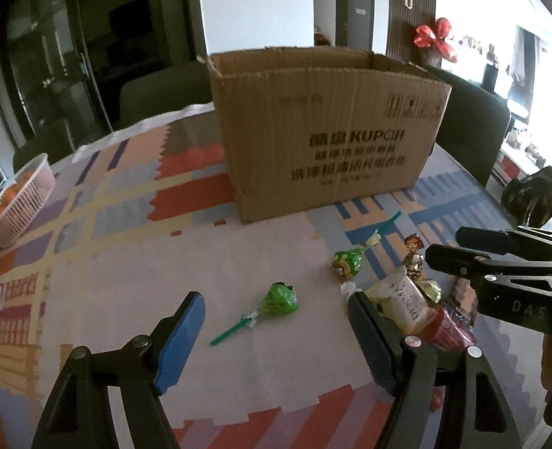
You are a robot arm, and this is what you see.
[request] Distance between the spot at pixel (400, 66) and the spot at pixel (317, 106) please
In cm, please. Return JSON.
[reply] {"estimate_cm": 18.4}
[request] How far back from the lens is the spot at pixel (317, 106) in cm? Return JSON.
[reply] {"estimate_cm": 15.9}
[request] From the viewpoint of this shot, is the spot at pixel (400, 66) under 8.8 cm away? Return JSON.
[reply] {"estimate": false}
